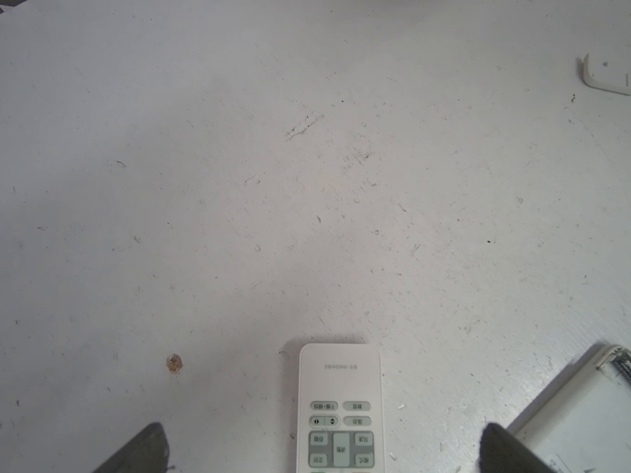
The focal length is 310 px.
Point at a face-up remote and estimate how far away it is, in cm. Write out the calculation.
Pixel: (339, 375)
Edges: (296, 428), (383, 428)
Apparent span = 383 - 296 = 87 px
Real span ≈ 5.4 cm
Distance = focal length * real span / apparent span = 310 * 5.4 / 87 = 19.2 cm
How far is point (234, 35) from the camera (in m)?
0.308
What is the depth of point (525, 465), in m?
0.071
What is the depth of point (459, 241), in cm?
24.7
